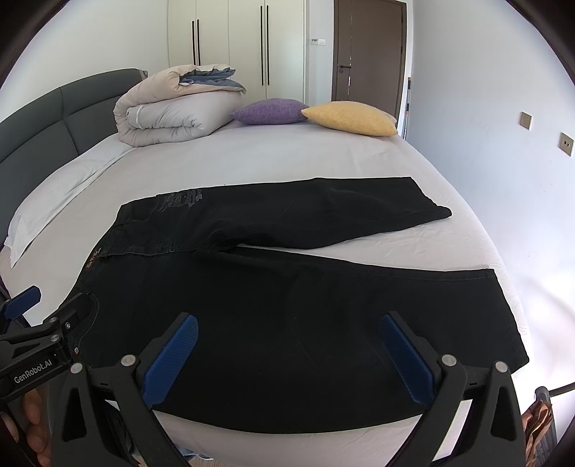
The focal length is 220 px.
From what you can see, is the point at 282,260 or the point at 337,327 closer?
the point at 337,327

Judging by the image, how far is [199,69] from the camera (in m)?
0.938

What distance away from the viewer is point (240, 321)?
9.91 inches

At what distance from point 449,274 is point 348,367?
237 millimetres

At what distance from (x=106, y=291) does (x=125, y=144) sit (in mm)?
1391

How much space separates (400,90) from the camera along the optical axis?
255.4 cm

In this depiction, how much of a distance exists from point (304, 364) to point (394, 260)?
24.1 cm

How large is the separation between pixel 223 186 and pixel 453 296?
508 millimetres

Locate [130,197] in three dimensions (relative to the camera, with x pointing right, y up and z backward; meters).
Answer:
(-0.492, 0.168, -0.559)

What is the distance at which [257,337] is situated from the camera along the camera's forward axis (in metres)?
0.236

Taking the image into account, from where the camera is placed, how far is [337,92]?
9.174 feet

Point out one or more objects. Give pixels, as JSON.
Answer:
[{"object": "brown door", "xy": [370, 50]}]

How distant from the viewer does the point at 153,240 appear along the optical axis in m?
0.358

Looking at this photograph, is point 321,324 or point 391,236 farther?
point 391,236

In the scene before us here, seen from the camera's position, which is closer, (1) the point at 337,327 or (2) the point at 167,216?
(1) the point at 337,327

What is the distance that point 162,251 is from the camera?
1.101ft

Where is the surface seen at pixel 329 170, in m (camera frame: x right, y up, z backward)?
(0.120, 0.235, -0.618)

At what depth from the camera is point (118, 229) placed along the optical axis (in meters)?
0.383
